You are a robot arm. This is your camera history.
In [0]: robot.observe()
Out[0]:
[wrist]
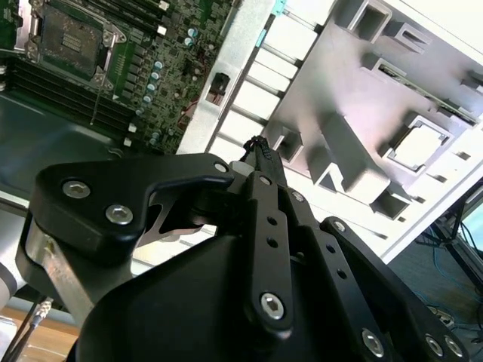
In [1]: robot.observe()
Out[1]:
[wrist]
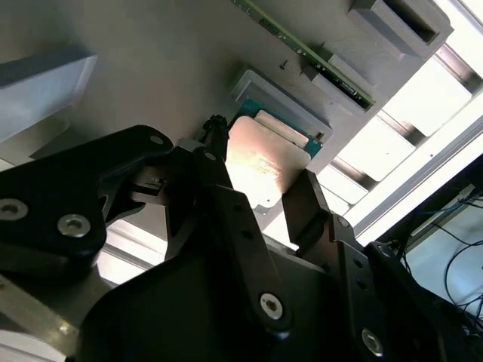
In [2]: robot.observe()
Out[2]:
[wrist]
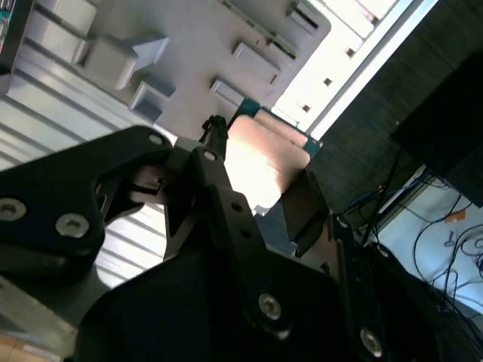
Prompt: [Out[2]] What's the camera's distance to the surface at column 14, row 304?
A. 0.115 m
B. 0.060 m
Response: B

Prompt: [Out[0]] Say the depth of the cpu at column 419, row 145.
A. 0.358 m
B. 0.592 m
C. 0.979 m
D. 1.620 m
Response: A

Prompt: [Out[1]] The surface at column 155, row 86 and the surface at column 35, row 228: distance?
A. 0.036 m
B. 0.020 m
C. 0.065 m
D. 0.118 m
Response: D

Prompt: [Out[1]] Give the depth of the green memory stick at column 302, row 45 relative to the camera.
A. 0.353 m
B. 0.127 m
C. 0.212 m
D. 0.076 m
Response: B

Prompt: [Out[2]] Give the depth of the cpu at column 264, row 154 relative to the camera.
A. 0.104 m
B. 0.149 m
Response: B

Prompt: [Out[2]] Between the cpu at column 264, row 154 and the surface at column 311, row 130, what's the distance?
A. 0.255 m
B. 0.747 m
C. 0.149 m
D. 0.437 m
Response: A

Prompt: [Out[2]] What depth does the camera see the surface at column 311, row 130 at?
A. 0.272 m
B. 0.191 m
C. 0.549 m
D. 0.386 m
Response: D

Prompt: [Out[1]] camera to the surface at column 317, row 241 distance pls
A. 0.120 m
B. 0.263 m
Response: A

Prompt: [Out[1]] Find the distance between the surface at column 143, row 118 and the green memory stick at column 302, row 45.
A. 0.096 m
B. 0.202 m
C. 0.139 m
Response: A

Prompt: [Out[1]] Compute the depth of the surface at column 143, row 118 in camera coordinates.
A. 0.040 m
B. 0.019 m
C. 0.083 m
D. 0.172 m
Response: D

